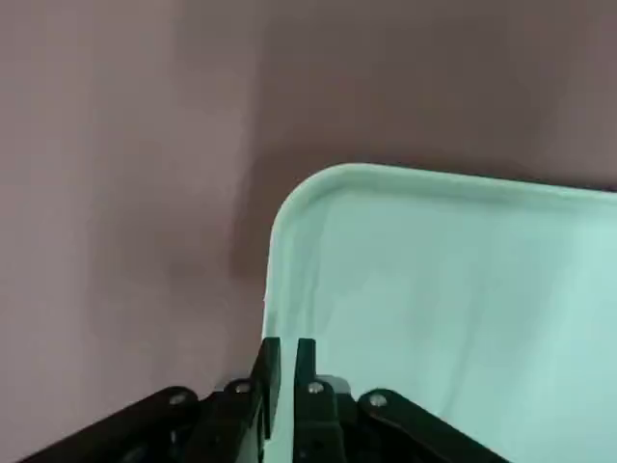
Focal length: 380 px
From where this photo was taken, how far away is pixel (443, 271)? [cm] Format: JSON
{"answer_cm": 15.0}
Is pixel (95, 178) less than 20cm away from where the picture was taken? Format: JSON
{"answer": true}
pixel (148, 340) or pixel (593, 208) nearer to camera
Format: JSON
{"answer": "pixel (593, 208)"}
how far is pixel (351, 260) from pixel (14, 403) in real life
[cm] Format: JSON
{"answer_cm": 17.9}
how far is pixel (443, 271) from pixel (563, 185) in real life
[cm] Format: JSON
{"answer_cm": 6.1}
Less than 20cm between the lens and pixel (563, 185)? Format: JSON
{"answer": true}
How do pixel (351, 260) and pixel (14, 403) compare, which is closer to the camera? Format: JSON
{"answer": "pixel (351, 260)"}
